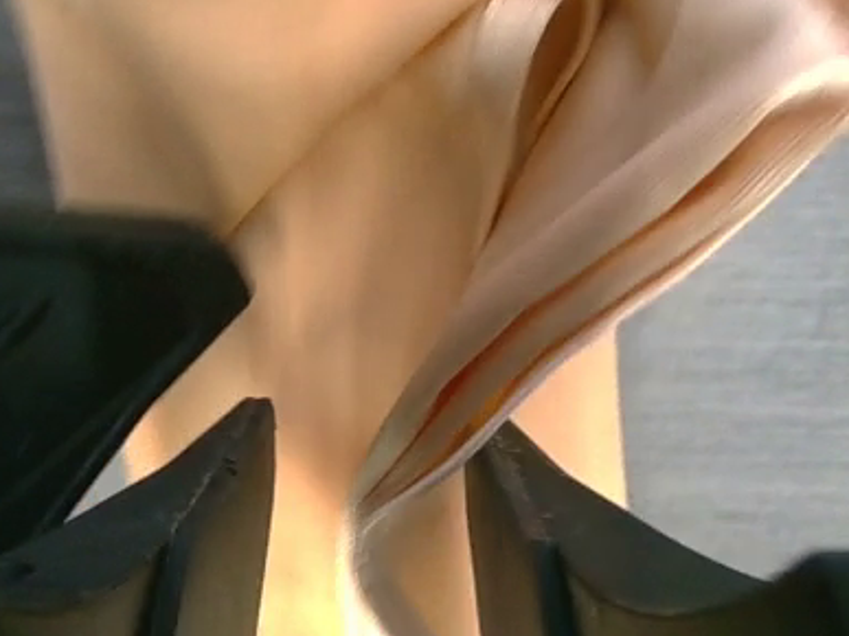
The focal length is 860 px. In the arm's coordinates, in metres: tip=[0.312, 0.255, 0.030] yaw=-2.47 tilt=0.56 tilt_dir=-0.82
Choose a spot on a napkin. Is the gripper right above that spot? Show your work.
Napkin: at (338, 64)
Where the gripper would land: (366, 429)
Gap right in the image ≈ -0.006 m
Gap up in the image ≈ 0.061 m
Image right, in the arm's axes = (cos(yaw), sin(yaw)) = (cos(-2.47), sin(-2.47)) = (-0.783, -0.622)
Image up, in the arm's axes = (-sin(yaw), cos(yaw)) = (0.622, -0.783)
Move = gap right × image right + gap up × image up = -0.006 × (-0.783, -0.622) + 0.061 × (0.622, -0.783) = (0.043, -0.044) m
Target = tip + move = (0.312, 0.255) + (0.043, -0.044) = (0.355, 0.211) m
Length of the move = √(0.043² + (-0.044)²) = 0.062 m
Lined up (within 0.02 m)? 0.062 ≥ 0.02, so no
